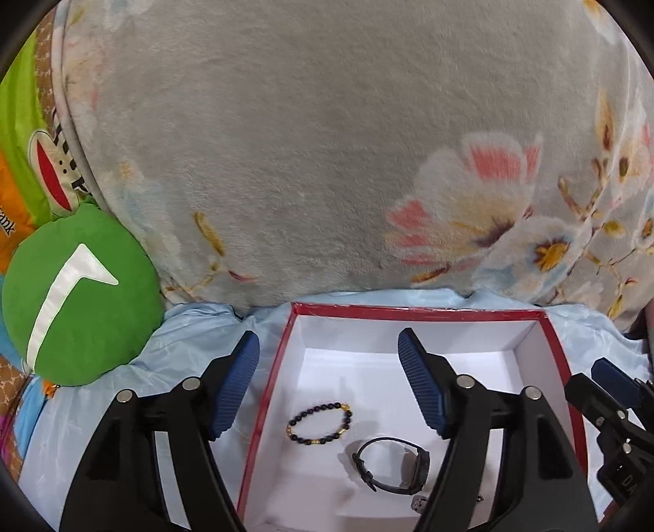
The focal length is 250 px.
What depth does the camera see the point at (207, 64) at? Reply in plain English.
The distance from the camera to the point at (207, 64) is 15.7 centimetres.

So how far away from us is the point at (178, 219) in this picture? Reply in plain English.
The point at (178, 219) is at a depth of 28.4 centimetres.

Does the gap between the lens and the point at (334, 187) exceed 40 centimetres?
No.

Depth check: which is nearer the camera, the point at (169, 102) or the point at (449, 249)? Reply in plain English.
Of the point at (169, 102) and the point at (449, 249), the shallower in depth is the point at (169, 102).

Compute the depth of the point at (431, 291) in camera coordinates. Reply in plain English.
The point at (431, 291) lies at roughly 32.8 centimetres from the camera.

